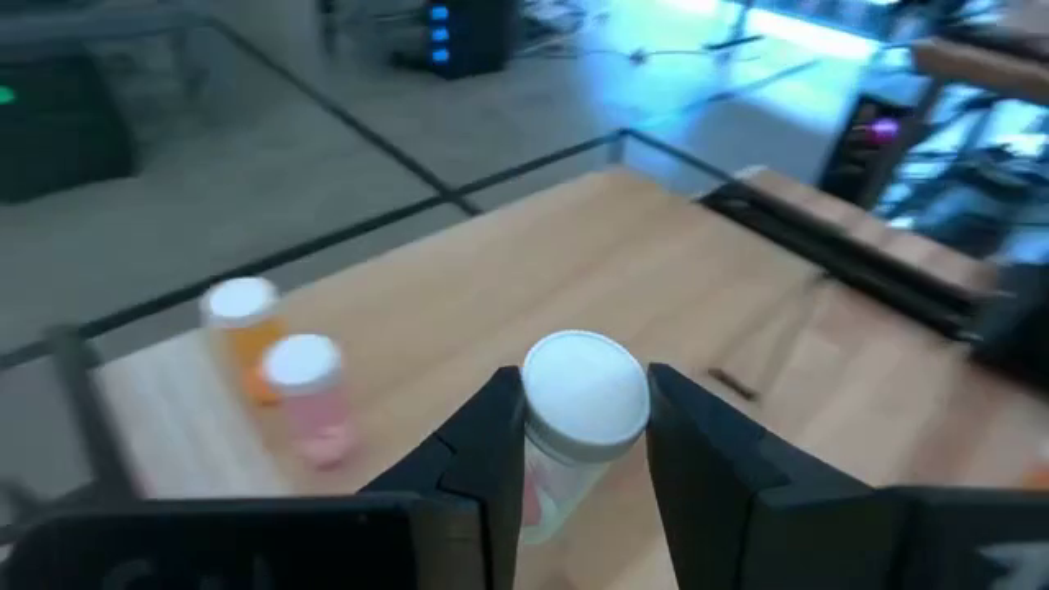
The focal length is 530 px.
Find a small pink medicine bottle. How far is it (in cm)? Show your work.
Location: (304, 358)
Edges: (283, 413), (344, 386)
Span in the image = sqrt((344 - 283)^2 + (413 - 386)^2) = 67 px
Actual span ≈ 2.7 cm
Depth = focal length * actual span / span in the image = 530 * 2.7 / 67 = 21.4 cm
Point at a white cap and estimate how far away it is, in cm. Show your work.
Location: (584, 377)
Edges: (585, 331), (585, 461)
Span in the image = 461 - 331 = 130 px
Actual span ≈ 2.7 cm
Depth = focal length * actual span / span in the image = 530 * 2.7 / 130 = 11.0 cm
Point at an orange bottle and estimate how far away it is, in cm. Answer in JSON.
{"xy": [238, 304], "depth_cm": 22.5}
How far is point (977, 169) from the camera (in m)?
2.331
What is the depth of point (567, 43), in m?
3.896
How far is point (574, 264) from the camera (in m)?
0.361
